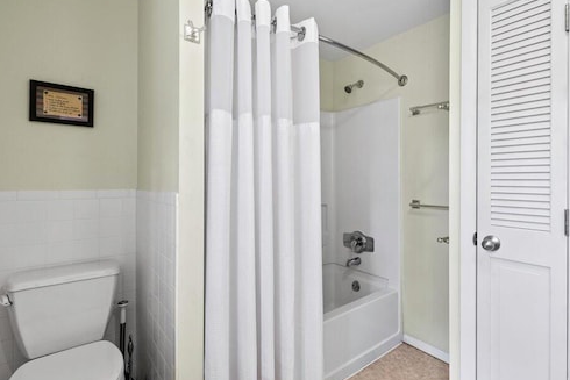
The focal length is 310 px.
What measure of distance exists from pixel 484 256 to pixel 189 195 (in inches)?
52.3

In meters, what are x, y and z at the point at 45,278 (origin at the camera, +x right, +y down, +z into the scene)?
(-1.10, 0.41, 1.58)

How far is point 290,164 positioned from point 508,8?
1186mm

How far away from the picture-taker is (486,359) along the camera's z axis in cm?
134

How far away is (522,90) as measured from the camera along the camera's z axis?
3.93 feet

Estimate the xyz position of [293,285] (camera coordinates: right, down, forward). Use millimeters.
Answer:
(53, 470, 1555)

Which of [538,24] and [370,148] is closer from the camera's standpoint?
[538,24]

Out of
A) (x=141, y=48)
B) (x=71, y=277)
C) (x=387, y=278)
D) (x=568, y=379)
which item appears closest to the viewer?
(x=568, y=379)

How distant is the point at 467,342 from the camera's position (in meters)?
1.40

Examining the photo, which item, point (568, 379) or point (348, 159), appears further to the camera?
point (348, 159)

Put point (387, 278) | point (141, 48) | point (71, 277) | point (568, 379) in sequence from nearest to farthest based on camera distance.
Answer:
point (568, 379) < point (71, 277) < point (141, 48) < point (387, 278)

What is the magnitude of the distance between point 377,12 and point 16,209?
2.43 metres

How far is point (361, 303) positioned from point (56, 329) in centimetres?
169

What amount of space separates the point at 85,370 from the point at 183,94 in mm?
1241

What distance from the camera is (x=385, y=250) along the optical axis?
8.14 ft

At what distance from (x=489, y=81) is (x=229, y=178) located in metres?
1.24

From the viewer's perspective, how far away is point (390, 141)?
244 centimetres

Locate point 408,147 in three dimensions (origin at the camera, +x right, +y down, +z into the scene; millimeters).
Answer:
(971, -336, 2311)

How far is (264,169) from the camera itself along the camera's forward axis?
1.47m

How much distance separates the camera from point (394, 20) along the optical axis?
214 cm

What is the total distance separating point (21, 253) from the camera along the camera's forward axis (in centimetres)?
173

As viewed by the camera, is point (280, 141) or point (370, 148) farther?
point (370, 148)

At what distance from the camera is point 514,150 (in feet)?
4.02
